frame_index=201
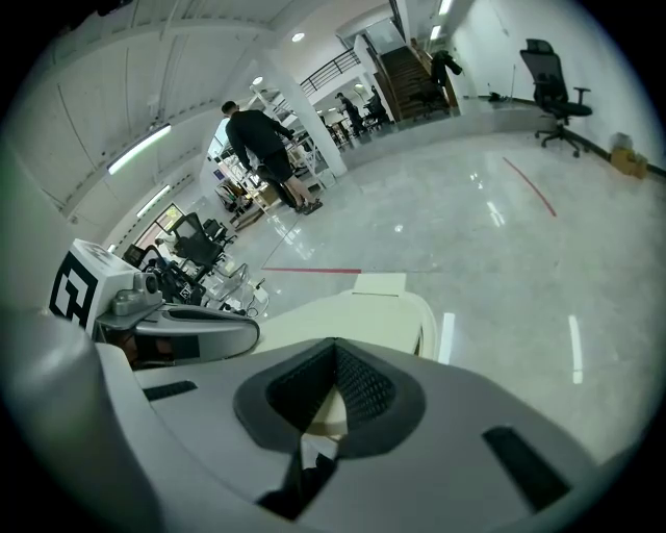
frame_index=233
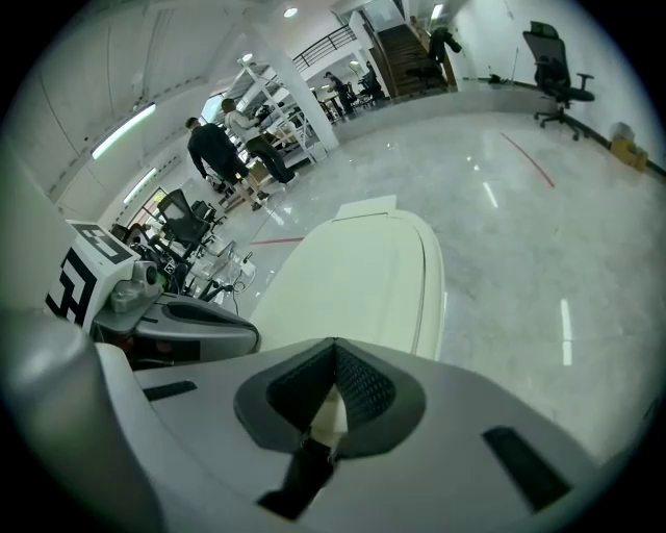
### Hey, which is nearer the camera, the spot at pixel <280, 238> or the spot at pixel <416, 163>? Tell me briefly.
The spot at pixel <416, 163> is the nearer one.

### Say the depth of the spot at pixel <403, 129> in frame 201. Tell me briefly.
The camera is 1.82 m from the spot at pixel <403, 129> in frame 201.

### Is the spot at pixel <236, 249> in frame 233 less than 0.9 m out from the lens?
No

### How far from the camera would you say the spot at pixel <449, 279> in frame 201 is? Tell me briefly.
Close to 0.57 m.

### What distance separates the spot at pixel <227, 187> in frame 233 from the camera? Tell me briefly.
Roughly 4.99 m.

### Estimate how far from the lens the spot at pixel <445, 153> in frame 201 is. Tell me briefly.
1.30 m from the camera.

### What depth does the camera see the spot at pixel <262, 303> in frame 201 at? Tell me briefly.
1.18 m or so.

